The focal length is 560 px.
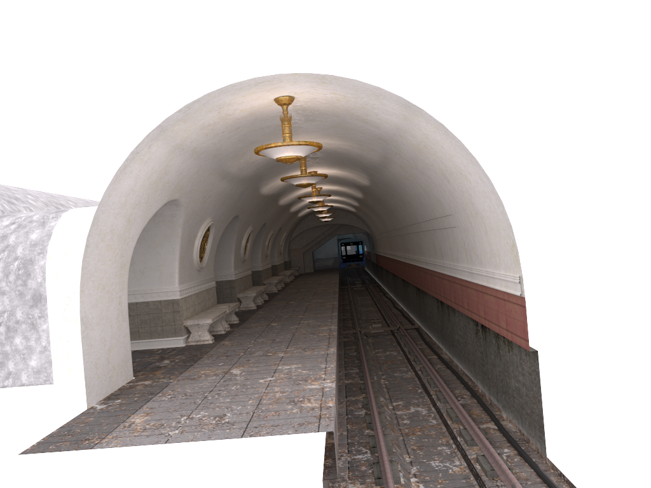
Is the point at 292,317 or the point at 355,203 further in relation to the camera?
the point at 355,203

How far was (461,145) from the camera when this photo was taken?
7.12m

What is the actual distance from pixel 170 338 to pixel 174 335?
0.35ft

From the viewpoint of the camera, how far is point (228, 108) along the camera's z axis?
802cm

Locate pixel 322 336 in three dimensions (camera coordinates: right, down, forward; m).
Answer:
(-0.06, 1.85, 11.26)

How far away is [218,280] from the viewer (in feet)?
57.3

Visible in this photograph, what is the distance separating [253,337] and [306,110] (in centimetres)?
511

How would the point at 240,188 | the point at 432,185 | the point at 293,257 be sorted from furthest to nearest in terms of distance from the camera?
the point at 293,257
the point at 240,188
the point at 432,185

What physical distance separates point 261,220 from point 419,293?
21.5 feet

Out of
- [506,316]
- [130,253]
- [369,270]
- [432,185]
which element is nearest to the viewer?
[506,316]

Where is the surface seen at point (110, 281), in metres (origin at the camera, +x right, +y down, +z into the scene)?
(-3.09, 0.54, 8.11)

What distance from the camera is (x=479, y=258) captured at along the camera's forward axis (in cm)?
909

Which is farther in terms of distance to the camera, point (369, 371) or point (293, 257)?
point (293, 257)

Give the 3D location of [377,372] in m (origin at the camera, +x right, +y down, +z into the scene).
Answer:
(1.17, 2.87, 12.57)

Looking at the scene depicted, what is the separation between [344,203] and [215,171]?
60.4 ft

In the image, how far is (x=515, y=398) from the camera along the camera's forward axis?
8.14 metres

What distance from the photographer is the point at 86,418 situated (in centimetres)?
671

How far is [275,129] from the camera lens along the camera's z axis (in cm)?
1018

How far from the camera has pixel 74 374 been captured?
8813 mm

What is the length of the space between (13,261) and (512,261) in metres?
7.55

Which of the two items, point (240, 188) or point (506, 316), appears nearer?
point (506, 316)

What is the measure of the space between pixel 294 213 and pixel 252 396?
21.8m

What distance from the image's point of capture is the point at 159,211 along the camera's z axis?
423 inches
